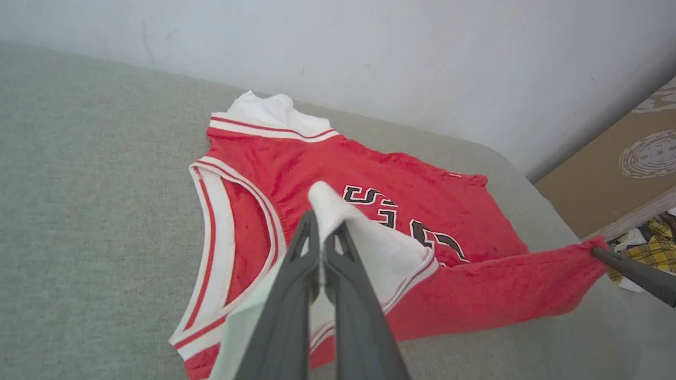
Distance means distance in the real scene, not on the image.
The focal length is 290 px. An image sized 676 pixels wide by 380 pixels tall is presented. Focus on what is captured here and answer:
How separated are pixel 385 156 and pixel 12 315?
14.85 inches

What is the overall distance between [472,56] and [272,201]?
0.58 metres

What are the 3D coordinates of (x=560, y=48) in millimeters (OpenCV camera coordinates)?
(527, -335, 656)

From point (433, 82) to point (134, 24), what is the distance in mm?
582

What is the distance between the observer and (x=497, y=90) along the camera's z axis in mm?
717

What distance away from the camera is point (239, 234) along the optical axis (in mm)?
237

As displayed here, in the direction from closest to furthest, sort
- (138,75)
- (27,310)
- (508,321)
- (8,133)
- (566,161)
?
1. (27,310)
2. (8,133)
3. (508,321)
4. (138,75)
5. (566,161)

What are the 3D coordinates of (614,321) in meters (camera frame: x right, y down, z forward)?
(0.428, 0.204, 0.442)

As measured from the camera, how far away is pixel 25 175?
7.94 inches

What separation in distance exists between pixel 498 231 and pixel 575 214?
2.597 feet

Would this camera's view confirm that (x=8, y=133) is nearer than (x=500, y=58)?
Yes

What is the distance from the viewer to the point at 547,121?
0.88 metres

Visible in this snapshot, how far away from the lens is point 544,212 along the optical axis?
548mm

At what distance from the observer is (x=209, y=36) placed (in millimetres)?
455

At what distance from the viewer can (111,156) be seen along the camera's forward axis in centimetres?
24.0

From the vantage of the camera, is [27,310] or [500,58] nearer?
[27,310]

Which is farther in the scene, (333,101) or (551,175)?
(551,175)

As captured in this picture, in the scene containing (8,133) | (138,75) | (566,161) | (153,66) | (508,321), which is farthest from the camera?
(566,161)

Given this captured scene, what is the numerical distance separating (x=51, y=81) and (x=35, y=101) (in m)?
0.04

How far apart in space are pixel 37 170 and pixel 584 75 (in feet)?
3.56

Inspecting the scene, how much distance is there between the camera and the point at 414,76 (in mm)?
623

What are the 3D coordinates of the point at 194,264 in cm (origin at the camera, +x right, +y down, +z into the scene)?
(-10.6, 5.5, 21.1)

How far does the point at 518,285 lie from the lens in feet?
0.94
